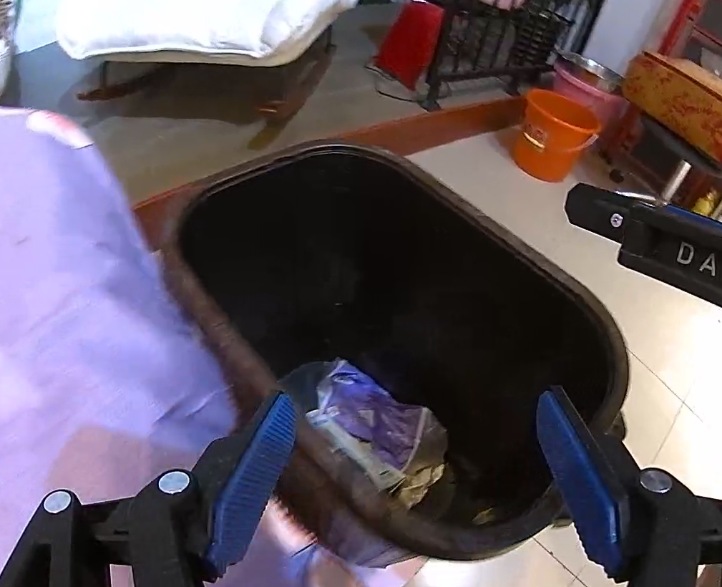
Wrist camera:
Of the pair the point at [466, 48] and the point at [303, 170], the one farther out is the point at [466, 48].
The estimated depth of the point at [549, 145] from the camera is 134 centimeters.
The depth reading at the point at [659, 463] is 79 centimeters.
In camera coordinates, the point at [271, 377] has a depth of 20 centimeters.
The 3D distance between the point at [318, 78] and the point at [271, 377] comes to 144 centimeters.
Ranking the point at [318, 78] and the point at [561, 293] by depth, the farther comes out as the point at [318, 78].
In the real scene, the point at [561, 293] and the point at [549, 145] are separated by 128 centimeters, point to point.
